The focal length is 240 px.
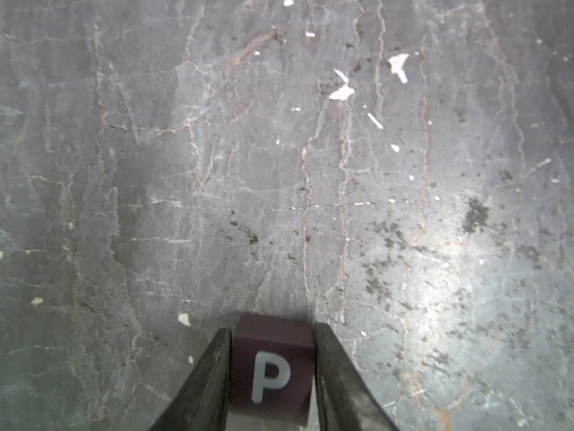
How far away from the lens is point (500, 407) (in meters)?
0.101

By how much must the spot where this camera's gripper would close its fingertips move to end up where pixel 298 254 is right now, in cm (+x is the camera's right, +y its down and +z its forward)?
(1.0, -3.2, 0.2)

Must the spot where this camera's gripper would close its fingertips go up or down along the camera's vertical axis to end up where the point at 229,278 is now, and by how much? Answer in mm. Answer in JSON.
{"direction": "up", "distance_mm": 23}

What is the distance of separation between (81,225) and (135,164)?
34 millimetres

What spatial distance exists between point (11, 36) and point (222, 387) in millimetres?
162

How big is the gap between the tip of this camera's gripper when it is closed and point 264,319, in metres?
0.009

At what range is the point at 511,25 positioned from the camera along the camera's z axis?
96 mm

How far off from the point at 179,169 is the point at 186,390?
7.3 cm

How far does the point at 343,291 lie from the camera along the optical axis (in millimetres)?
99

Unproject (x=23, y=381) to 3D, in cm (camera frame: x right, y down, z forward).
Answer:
(-11.6, 6.8, 10.1)

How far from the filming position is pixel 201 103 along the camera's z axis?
97 millimetres

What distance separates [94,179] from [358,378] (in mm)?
121

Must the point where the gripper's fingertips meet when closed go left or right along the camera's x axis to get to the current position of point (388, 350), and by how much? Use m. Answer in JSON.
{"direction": "right", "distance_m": 0.046}

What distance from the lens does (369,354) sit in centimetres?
10.0

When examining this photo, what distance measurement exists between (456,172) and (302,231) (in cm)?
6.4

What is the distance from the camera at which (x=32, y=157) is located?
98 mm

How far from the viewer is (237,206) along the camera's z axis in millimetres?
98

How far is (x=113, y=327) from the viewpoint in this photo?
0.100 meters

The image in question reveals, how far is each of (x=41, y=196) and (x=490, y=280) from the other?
0.619 feet

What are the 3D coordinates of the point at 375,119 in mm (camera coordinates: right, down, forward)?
(35, -36, 97)

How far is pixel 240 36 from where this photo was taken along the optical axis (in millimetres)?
96

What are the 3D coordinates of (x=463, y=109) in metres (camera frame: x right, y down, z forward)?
(0.069, -0.039, 0.097)
